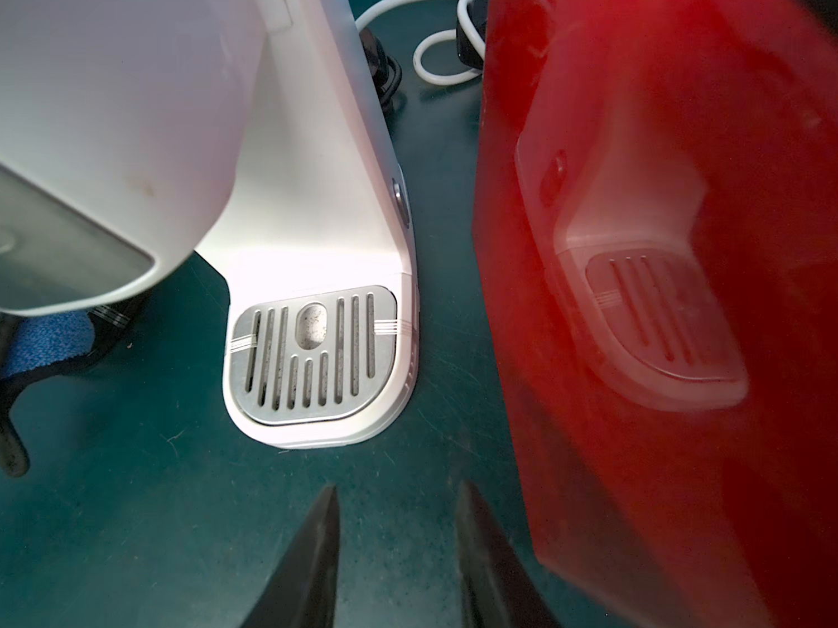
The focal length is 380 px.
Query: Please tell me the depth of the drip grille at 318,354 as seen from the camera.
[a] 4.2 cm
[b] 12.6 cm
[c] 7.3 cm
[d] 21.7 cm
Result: [d]
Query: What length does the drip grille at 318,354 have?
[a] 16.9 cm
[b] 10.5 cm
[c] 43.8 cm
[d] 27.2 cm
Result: [b]
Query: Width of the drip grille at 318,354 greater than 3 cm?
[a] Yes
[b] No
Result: [a]
